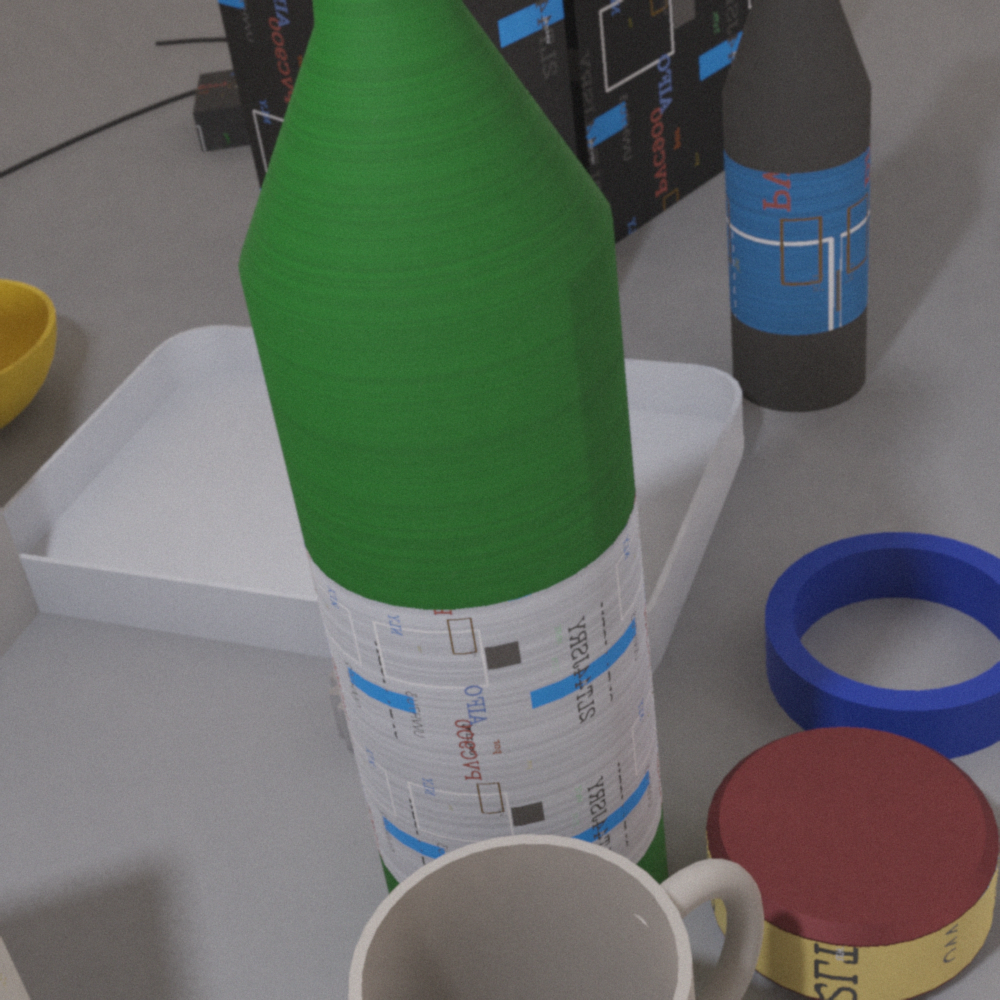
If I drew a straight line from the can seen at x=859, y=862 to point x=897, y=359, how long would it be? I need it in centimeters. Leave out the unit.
33.3

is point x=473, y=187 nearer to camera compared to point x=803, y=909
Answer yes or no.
Yes.

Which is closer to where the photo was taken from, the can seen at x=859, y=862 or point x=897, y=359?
can seen at x=859, y=862

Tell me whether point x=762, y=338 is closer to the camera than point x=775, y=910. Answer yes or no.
No.

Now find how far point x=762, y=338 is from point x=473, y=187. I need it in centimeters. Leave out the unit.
37.7

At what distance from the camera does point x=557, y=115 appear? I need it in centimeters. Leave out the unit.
70.4

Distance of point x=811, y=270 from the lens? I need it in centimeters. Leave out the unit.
66.6

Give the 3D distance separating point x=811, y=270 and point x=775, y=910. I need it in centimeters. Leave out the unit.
30.7

